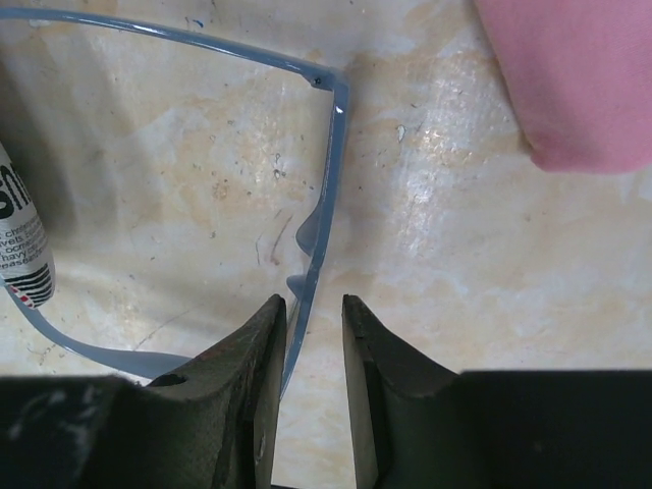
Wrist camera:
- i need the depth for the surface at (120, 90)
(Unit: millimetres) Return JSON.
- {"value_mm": 153}
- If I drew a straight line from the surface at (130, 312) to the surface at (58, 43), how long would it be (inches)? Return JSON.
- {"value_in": 4.9}
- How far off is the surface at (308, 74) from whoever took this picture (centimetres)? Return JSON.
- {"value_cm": 14.6}
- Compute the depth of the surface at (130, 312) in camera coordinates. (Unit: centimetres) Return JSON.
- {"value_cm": 20.6}
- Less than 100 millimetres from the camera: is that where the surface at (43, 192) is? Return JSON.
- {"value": false}
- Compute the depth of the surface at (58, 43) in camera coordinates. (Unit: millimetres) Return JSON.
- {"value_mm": 146}
